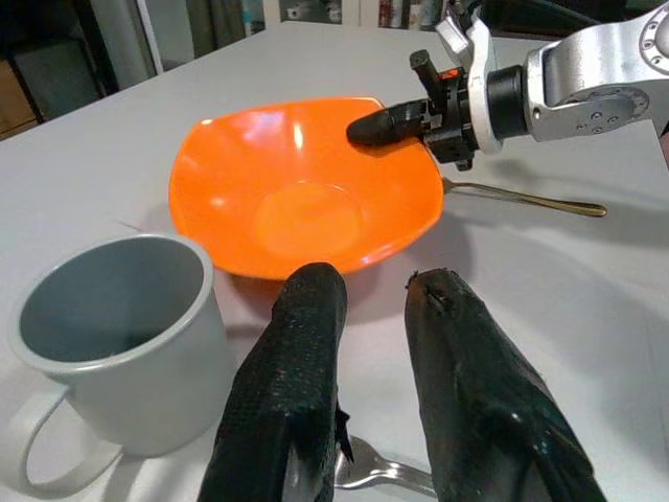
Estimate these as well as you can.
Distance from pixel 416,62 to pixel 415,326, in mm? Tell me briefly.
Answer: Roughly 252mm in a straight line.
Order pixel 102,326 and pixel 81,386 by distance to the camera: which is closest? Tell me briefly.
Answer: Pixel 81,386 is closest.
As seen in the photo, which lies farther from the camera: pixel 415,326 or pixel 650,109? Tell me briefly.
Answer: The more distant is pixel 650,109.
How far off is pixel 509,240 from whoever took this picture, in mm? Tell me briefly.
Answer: 340mm.
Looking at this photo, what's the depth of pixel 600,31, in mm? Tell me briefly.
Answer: Depth: 256mm.
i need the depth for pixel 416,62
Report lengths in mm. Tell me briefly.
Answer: Its depth is about 290mm.
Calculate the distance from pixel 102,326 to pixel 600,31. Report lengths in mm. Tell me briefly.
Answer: Around 331mm.
